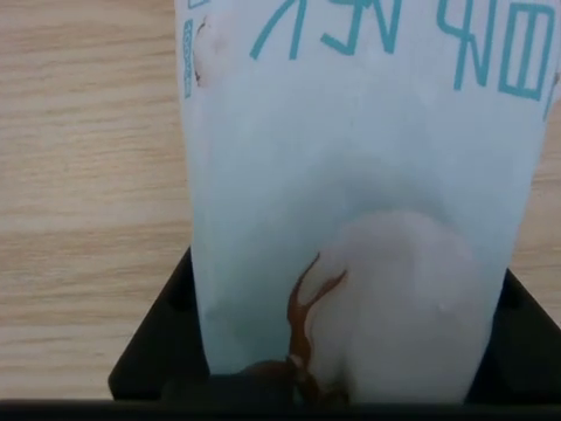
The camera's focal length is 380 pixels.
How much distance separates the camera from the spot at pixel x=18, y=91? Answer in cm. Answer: ~16.2 cm
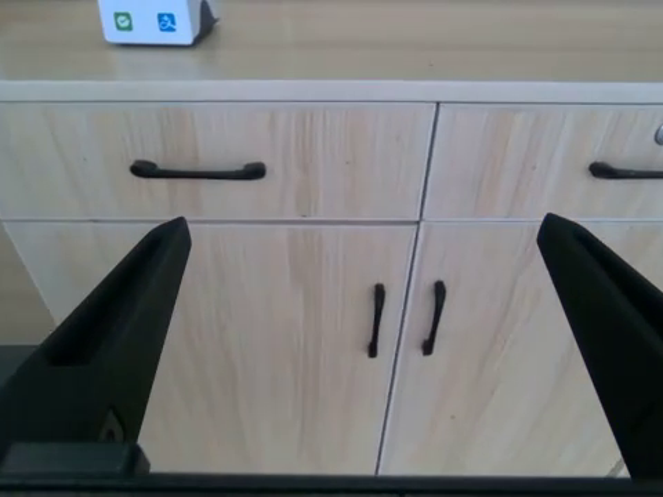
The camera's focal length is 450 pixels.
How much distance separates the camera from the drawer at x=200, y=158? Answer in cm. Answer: ~42.8 cm
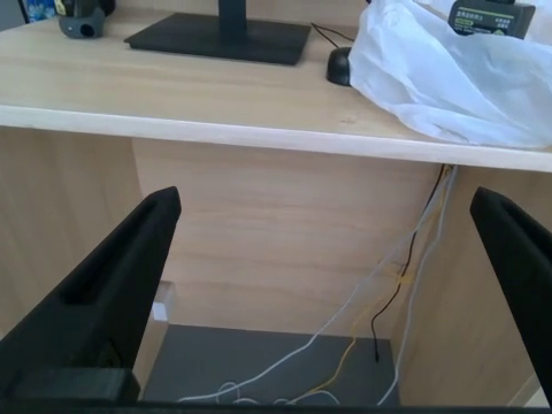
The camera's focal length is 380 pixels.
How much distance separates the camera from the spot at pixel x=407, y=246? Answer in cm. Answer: ~92.1 cm
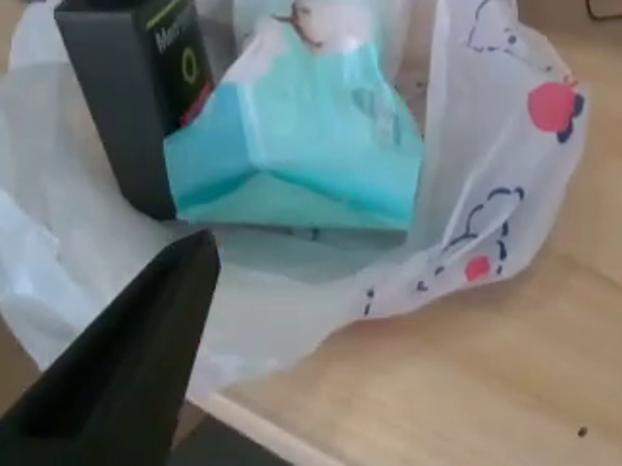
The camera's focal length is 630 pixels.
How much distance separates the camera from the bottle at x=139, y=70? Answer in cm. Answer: ~25.2 cm
